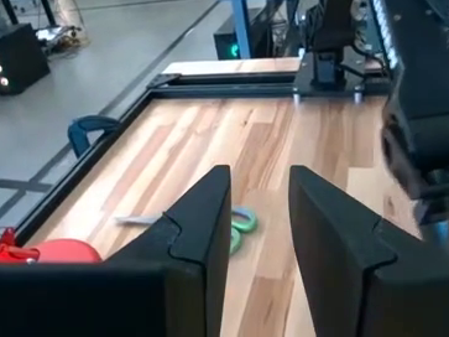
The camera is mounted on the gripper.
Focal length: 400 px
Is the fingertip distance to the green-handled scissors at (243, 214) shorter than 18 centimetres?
no

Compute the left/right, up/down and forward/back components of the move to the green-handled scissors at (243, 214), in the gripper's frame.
right by 0.8 centimetres, then down by 23.7 centimetres, then forward by 34.4 centimetres

